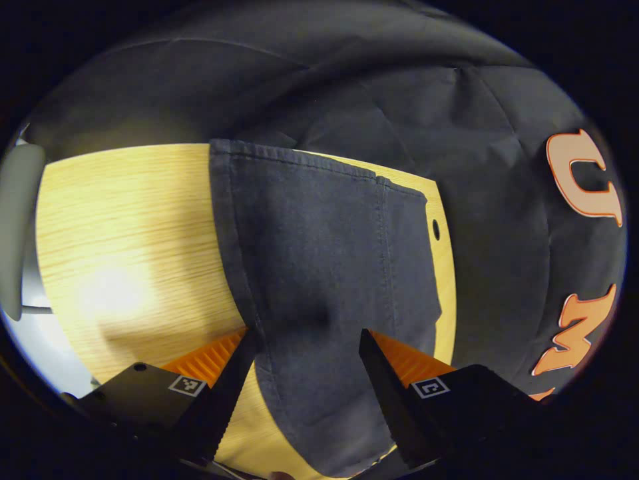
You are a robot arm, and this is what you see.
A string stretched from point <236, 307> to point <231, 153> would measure 14.4 centimetres.
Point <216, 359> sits 9.1 centimetres from the camera.
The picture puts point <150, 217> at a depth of 11.4 centimetres.
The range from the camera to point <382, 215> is 30.5 centimetres.
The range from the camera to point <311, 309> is 19.5 centimetres.
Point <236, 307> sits 15.0 centimetres from the camera.
